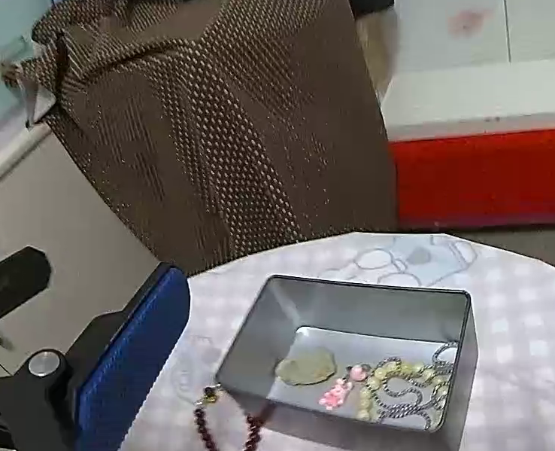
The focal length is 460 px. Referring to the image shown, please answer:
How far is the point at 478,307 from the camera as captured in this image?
0.321 metres

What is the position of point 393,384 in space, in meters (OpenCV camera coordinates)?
(0.074, 0.111, 0.301)

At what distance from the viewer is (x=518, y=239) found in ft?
3.812

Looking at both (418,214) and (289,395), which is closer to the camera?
(289,395)

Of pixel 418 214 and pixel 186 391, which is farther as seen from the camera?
pixel 418 214

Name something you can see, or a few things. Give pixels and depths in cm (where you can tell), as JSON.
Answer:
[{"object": "dark red bead bracelet", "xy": [225, 431]}, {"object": "pale bead bracelet", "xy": [413, 378]}, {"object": "brown cloth-covered block", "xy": [225, 99], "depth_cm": 67.1}, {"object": "open grey tin", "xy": [375, 438], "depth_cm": 24.2}]

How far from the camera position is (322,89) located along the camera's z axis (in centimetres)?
86.5

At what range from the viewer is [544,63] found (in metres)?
1.076

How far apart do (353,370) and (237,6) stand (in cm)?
62.3

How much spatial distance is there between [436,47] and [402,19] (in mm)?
129

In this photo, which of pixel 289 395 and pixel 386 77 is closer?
pixel 289 395

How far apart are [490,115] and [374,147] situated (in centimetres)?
29.4

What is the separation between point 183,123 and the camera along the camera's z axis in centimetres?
72.6

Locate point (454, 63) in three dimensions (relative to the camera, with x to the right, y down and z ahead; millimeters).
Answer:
(514, -470, 1232)

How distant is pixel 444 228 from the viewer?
123.8 cm

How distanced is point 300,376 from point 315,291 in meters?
0.070

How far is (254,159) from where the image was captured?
719 millimetres

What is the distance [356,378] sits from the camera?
12.40 inches
